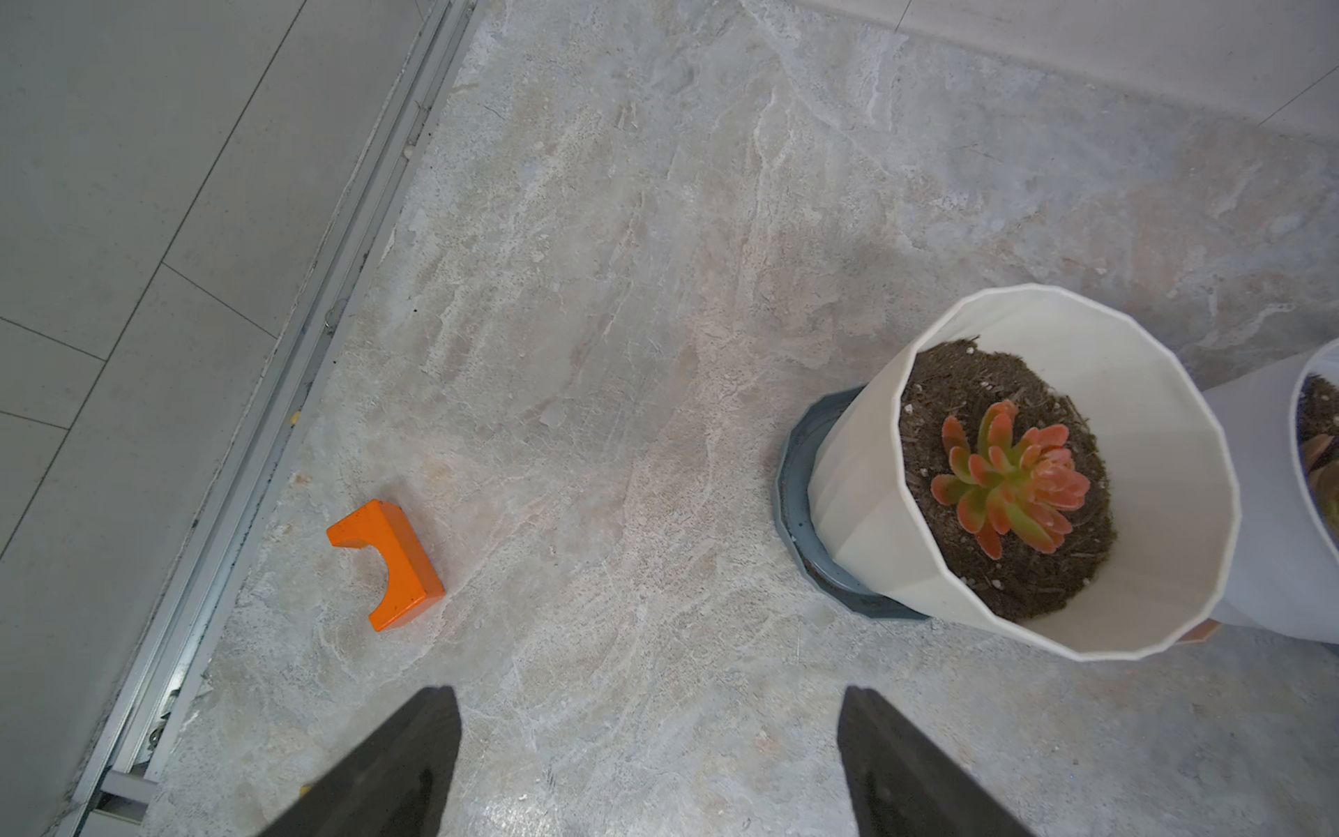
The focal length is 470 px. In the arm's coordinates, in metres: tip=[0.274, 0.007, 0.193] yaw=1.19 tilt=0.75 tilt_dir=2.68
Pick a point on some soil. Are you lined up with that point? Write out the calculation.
Soil: pixel (1025, 585)
Spot straight below the gripper: (628, 623)
Error right in the picture ≈ 0.178 m
Error up in the picture ≈ 0.021 m
Picture right, in the arm's axes = (cos(yaw), sin(yaw)) = (cos(1.19), sin(1.19)) = (0.372, 0.928)
Picture up, in the arm's axes = (-sin(yaw), cos(yaw)) = (-0.928, 0.372)
Move = error right * picture right + error up * picture up = 0.178 * (0.372, 0.928) + 0.021 * (-0.928, 0.372) = (0.047, 0.173) m
Goal = tip + move = (0.274, 0.007) + (0.047, 0.173) = (0.321, 0.180) m
Distance to move = sqrt(0.047^2 + 0.173^2) = 0.179 m
Lined up (within 0.02 m)? 0.179 >= 0.02, so no
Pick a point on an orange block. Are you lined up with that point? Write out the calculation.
Orange block: pixel (379, 527)
Spot straight below the gripper: (628, 623)
Error right in the picture ≈ -0.137 m
Error up in the picture ≈ 0.049 m
Picture right, in the arm's axes = (cos(yaw), sin(yaw)) = (cos(1.19), sin(1.19)) = (0.372, 0.928)
Picture up, in the arm's axes = (-sin(yaw), cos(yaw)) = (-0.928, 0.372)
Move = error right * picture right + error up * picture up = -0.137 * (0.372, 0.928) + 0.049 * (-0.928, 0.372) = (-0.096, -0.109) m
Goal = tip + move = (0.274, 0.007) + (-0.096, -0.109) = (0.178, -0.102) m
Distance to move = sqrt((-0.096)^2 + (-0.109)^2) = 0.145 m
Lined up (within 0.02 m)? 0.145 >= 0.02, so no
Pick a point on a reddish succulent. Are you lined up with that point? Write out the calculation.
Reddish succulent: pixel (1011, 486)
Spot straight below the gripper: (628, 623)
Error right in the picture ≈ 0.164 m
Error up in the picture ≈ 0.060 m
Picture right, in the arm's axes = (cos(yaw), sin(yaw)) = (cos(1.19), sin(1.19)) = (0.372, 0.928)
Picture up, in the arm's axes = (-sin(yaw), cos(yaw)) = (-0.928, 0.372)
Move = error right * picture right + error up * picture up = 0.164 * (0.372, 0.928) + 0.060 * (-0.928, 0.372) = (0.005, 0.175) m
Goal = tip + move = (0.274, 0.007) + (0.005, 0.175) = (0.279, 0.182) m
Distance to move = sqrt(0.005^2 + 0.175^2) = 0.175 m
Lined up (within 0.02 m)? 0.175 >= 0.02, so no
